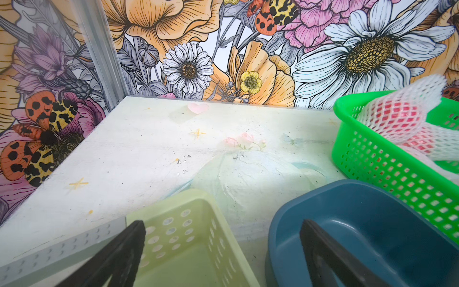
How far off is the blue tub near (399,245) from the hand's fingertips?
A. 203 millimeters
B. 24 millimeters
C. 100 millimeters
D. 49 millimeters
A. 203 millimeters
Find: distance between gripper tips and the basket near (370,159).
A. 145 millimeters
B. 548 millimeters
C. 225 millimeters
D. 351 millimeters
C. 225 millimeters
